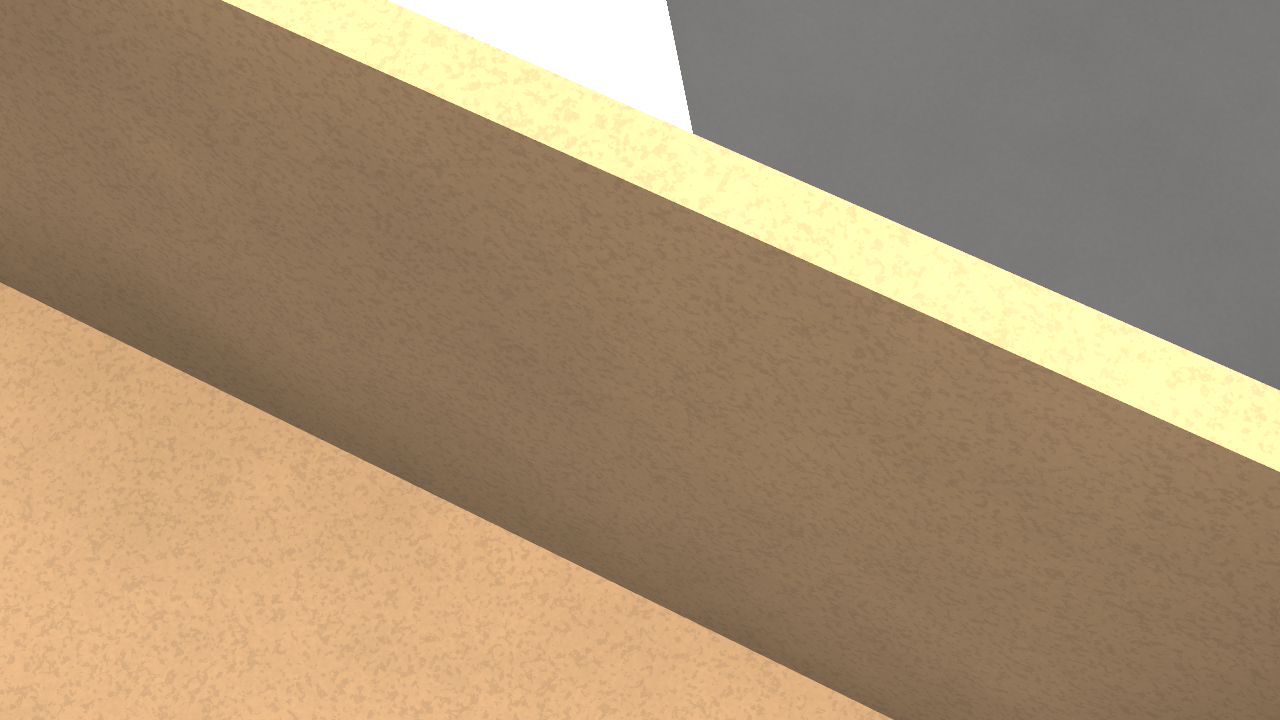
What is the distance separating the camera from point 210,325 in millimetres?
304

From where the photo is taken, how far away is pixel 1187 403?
0.649 ft

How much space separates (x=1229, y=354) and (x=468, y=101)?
173 mm

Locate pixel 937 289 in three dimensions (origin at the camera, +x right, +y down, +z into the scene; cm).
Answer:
(3.0, -0.7, 20.3)

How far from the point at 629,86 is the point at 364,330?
0.100 metres

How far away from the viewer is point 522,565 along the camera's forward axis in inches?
12.35

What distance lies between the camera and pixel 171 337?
0.317m

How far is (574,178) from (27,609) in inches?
5.56

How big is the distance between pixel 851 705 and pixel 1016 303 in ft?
0.384

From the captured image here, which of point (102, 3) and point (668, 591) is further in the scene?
point (668, 591)

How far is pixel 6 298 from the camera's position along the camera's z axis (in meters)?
0.333

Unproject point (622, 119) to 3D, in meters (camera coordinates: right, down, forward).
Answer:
(-0.002, -0.025, 0.212)

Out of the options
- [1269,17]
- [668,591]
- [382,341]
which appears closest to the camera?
[382,341]

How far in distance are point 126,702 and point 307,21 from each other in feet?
0.424

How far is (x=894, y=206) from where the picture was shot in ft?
1.146

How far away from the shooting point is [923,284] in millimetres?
203

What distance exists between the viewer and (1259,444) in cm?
19.6

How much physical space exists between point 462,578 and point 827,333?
11.5 cm

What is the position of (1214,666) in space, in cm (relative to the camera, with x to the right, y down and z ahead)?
(6.7, 3.6, 23.6)

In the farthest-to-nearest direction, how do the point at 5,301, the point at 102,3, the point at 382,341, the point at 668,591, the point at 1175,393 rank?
the point at 5,301 > the point at 668,591 > the point at 382,341 > the point at 102,3 > the point at 1175,393

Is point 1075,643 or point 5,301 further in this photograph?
point 5,301

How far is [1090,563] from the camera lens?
0.230 m

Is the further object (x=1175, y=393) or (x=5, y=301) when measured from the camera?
(x=5, y=301)
